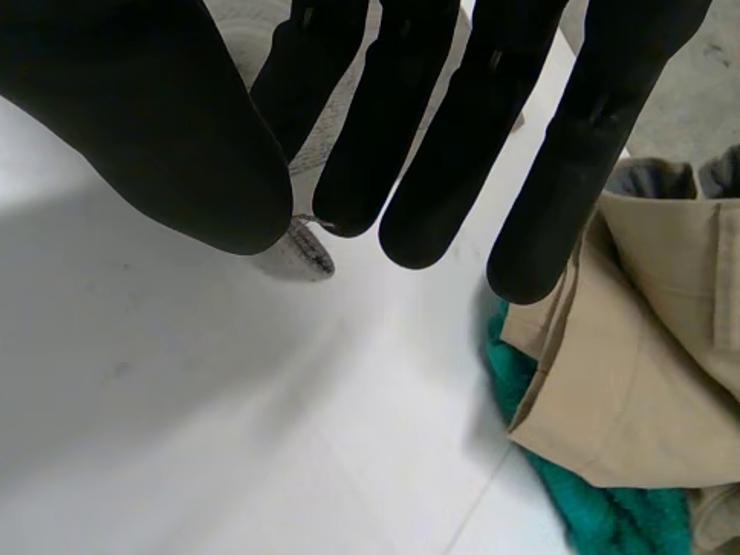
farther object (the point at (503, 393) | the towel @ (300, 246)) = point at (503, 393)
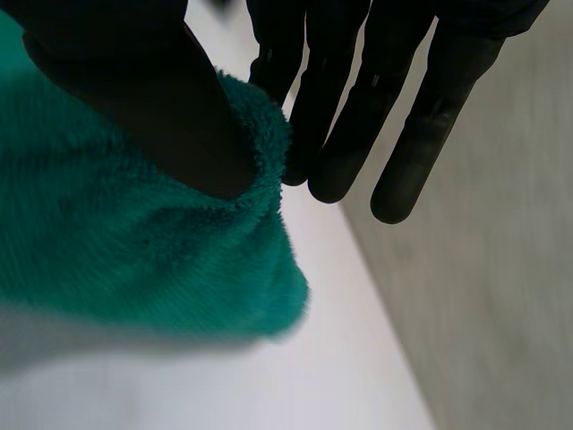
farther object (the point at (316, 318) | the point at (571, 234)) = point at (571, 234)
